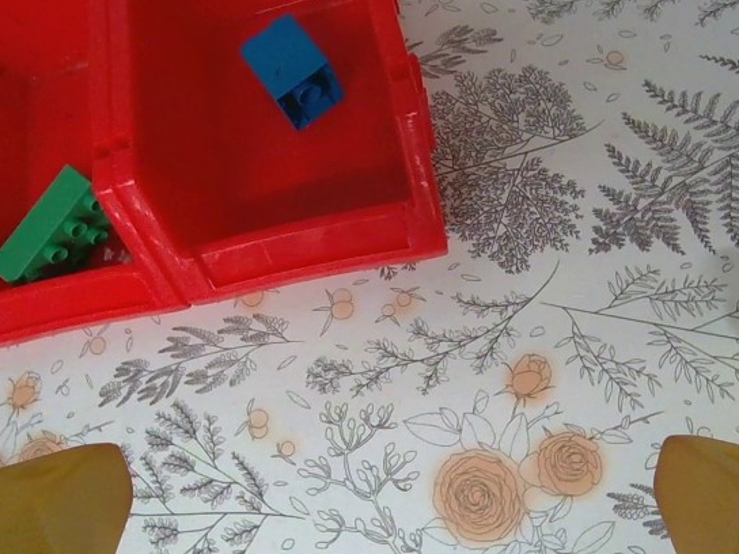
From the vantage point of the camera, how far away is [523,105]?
260 mm

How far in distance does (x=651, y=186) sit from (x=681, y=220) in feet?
0.067

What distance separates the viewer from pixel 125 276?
236mm

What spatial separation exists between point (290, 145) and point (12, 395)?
7.88 inches

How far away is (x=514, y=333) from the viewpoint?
24.0cm

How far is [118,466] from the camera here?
9.4 centimetres

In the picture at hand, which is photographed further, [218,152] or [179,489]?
[218,152]

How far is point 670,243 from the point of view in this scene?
23.3cm

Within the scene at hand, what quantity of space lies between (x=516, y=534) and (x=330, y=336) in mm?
120

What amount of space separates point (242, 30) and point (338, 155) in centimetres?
10.0

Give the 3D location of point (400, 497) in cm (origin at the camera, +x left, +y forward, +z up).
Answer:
(-1.4, 23.7, -9.8)

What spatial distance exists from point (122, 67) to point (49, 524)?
0.194 meters

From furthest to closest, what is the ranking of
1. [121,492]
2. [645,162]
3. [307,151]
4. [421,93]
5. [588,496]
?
1. [307,151]
2. [645,162]
3. [588,496]
4. [421,93]
5. [121,492]

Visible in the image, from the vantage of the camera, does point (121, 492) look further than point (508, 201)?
No

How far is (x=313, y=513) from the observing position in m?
0.244

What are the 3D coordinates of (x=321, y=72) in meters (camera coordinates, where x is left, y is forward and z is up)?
(0.024, 0.259, 0.100)

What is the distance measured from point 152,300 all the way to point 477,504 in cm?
17.0

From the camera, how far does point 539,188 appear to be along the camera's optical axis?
9.87 inches

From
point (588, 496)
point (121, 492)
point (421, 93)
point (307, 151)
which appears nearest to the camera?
point (121, 492)

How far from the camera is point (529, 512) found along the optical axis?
0.737ft

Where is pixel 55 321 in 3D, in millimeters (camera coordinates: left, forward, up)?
(148, 254, -21)

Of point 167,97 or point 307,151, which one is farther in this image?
point 307,151

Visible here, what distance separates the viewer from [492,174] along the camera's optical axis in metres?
0.257
